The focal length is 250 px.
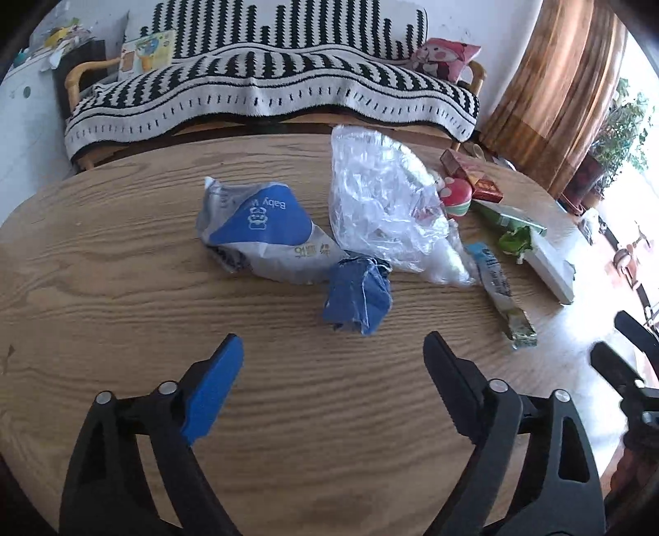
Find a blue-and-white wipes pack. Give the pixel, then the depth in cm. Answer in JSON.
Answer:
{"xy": [264, 225], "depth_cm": 13.8}

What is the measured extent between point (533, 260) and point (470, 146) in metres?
1.788

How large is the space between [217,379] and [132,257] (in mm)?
148

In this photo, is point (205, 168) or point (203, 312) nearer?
point (203, 312)

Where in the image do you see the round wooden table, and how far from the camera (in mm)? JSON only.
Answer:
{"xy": [124, 313], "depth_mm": 131}

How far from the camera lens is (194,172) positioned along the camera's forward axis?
0.748 ft

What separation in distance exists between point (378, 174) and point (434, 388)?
13.0 centimetres

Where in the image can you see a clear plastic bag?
(383,202)

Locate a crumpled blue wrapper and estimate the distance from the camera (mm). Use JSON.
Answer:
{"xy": [357, 297], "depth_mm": 127}

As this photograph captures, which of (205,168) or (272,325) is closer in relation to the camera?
(272,325)

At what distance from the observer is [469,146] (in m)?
1.511

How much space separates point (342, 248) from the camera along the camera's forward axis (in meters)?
0.135

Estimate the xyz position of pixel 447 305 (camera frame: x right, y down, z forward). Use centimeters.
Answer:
(8.9, 2.8, 17.6)

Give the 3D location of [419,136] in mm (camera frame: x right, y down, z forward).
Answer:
(392, -578, 955)

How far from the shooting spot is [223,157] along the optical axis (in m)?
0.249

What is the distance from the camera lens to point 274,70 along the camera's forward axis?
570 mm

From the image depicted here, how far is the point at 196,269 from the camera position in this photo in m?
0.163

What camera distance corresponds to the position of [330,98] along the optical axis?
2.187ft

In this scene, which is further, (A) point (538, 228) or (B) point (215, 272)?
(A) point (538, 228)

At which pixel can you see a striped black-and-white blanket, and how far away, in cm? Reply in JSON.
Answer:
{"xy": [268, 95], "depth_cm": 60.8}

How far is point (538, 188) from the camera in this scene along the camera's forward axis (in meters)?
0.377

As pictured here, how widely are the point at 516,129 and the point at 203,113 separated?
2.121 m
